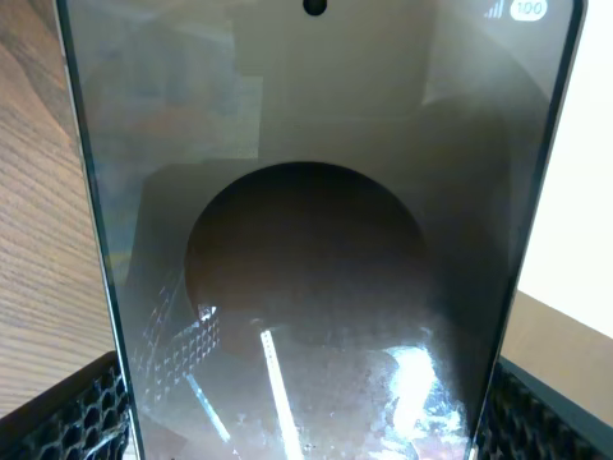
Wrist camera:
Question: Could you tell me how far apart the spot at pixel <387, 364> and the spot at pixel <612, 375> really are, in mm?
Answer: Looks like 957 millimeters.

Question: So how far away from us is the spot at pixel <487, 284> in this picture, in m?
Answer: 0.081 meters, roughly.

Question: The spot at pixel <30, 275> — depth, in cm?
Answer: Roughly 17.8 centimeters.

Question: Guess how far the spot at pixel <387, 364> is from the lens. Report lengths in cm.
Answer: The spot at pixel <387, 364> sits about 8.7 centimeters away.

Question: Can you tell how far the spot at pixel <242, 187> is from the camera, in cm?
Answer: 7.6 centimeters or so.

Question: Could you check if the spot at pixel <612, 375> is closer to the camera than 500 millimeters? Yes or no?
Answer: no

